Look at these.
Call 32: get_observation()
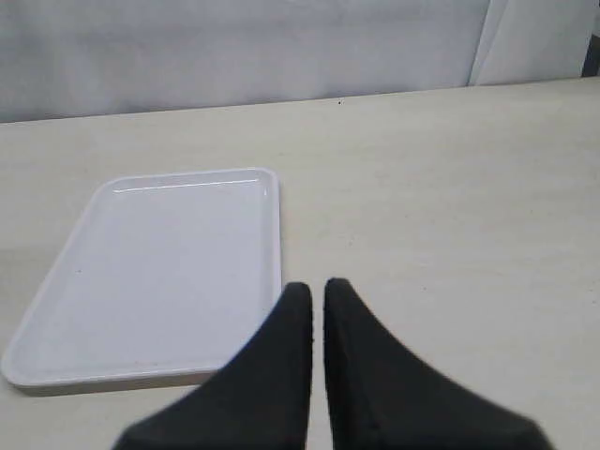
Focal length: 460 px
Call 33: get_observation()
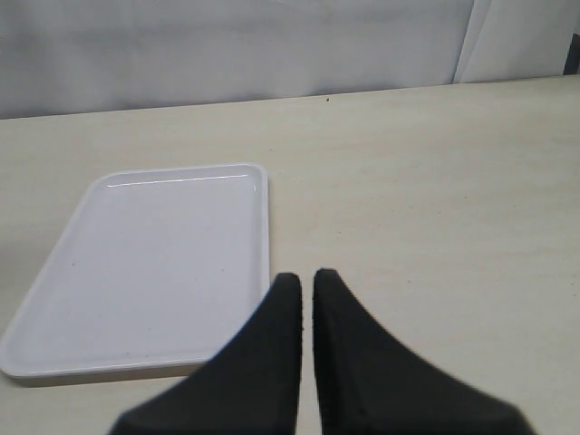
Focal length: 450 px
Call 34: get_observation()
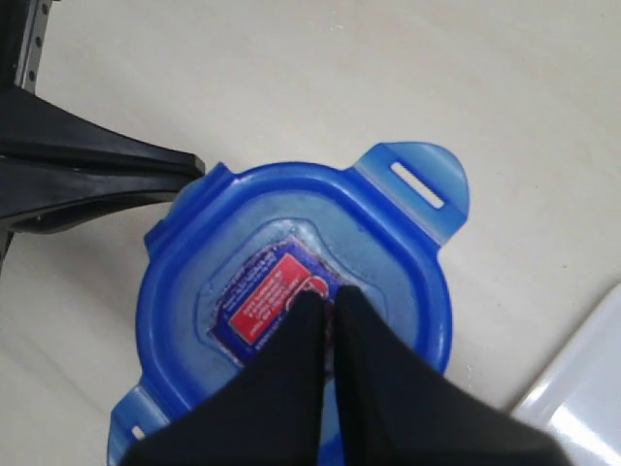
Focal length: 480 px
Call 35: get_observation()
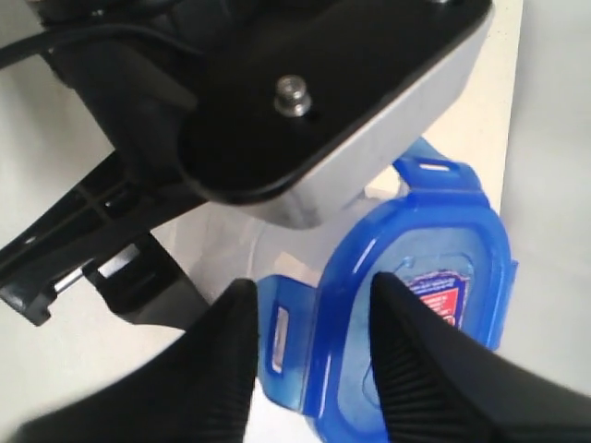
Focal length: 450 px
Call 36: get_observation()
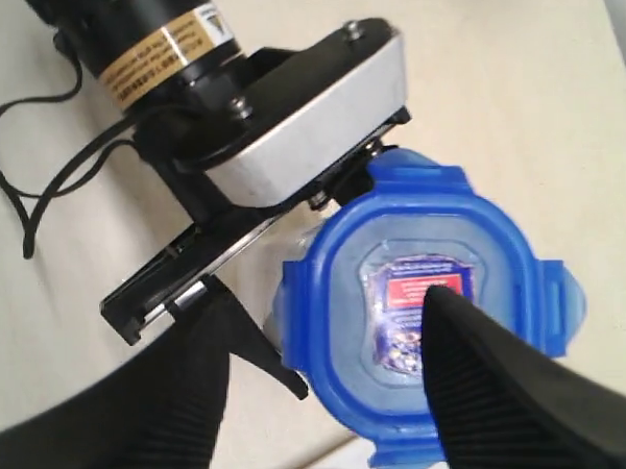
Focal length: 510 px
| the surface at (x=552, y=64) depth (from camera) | 46.0 centimetres. |
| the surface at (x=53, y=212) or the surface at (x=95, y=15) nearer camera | The surface at (x=95, y=15). |
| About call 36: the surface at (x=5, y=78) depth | 29.3 centimetres. |
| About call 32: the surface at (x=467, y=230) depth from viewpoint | 44.0 centimetres. |
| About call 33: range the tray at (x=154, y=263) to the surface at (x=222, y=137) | 25.7 centimetres. |
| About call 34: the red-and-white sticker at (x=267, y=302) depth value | 13.2 centimetres. |
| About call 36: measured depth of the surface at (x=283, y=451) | 34.6 centimetres. |
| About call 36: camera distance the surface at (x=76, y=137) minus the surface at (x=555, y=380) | 23.0 centimetres. |
